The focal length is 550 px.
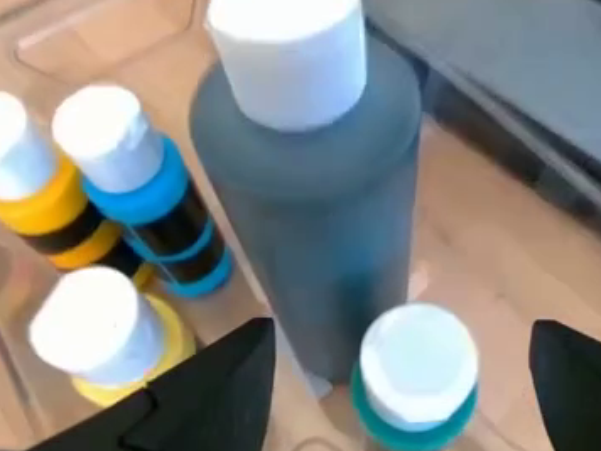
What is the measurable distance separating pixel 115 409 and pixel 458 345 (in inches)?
3.18

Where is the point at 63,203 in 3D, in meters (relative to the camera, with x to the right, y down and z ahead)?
(-0.080, -0.007, 0.197)

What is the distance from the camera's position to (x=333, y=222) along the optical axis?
0.385 feet

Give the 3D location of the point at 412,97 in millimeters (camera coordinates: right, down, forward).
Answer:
(24, -27, 115)

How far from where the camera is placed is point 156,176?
0.618ft

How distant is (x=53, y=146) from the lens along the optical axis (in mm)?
193

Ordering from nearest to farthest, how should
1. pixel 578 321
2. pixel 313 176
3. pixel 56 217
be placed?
1. pixel 313 176
2. pixel 56 217
3. pixel 578 321

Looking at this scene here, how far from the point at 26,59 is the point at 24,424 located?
0.729 ft

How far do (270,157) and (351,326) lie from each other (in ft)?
0.259

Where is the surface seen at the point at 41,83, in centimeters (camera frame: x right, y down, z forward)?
(-15.0, -8.2, 34.0)

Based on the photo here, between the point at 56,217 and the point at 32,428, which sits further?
the point at 32,428

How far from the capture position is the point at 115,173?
0.590 ft

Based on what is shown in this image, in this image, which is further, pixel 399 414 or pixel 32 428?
pixel 32 428

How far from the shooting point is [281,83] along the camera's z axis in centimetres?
10.0

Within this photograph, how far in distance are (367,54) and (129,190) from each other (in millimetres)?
101

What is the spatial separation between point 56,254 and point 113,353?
0.091 m

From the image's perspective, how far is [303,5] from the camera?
94 mm

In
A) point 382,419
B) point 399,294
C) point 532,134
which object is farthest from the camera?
point 532,134

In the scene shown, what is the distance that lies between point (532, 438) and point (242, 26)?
0.613 feet

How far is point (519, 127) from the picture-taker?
0.260 meters

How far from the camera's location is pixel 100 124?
0.174m

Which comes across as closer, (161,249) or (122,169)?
(122,169)

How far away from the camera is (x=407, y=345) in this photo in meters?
0.126
